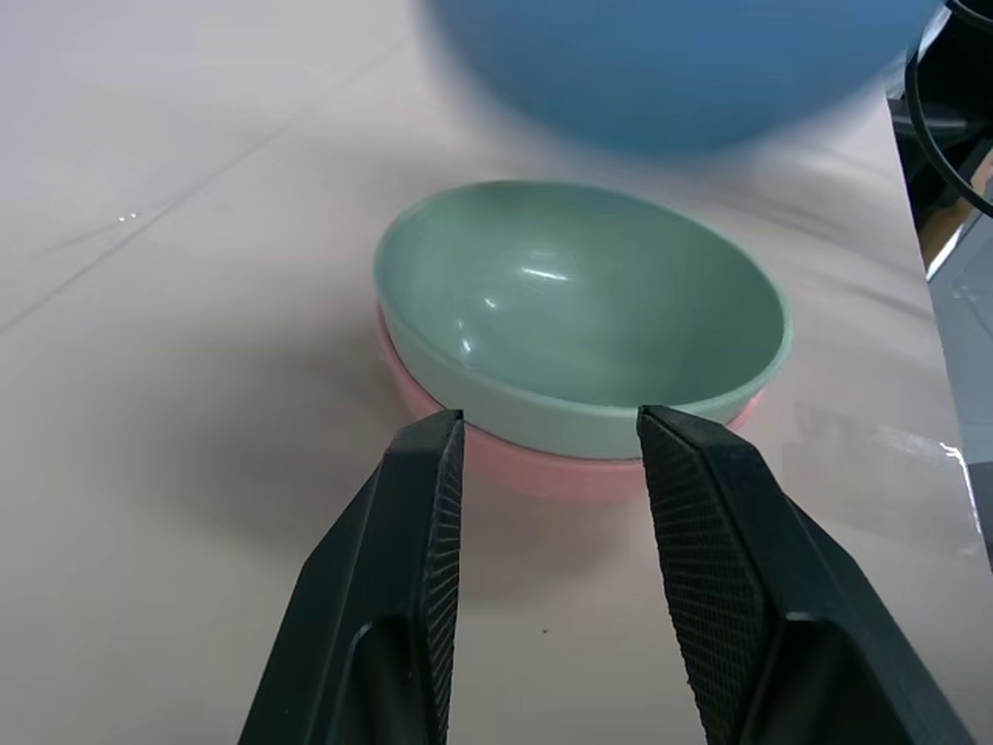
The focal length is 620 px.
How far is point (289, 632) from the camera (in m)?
0.062
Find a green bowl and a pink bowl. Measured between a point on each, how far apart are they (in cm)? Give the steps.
Green bowl: at (574, 311), depth ~ 25.7 cm
Pink bowl: at (528, 467), depth ~ 17.1 cm
Difference across the image ~ 5.8 cm
Depth difference = 25.7 - 17.1 = 8.6 cm
Straight-line distance = sqrt(difference across the image**2 + depth difference**2) = sqrt(5.8**2 + 8.6**2) = 10.4 cm
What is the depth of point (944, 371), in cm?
29.9
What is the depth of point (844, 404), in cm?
27.7
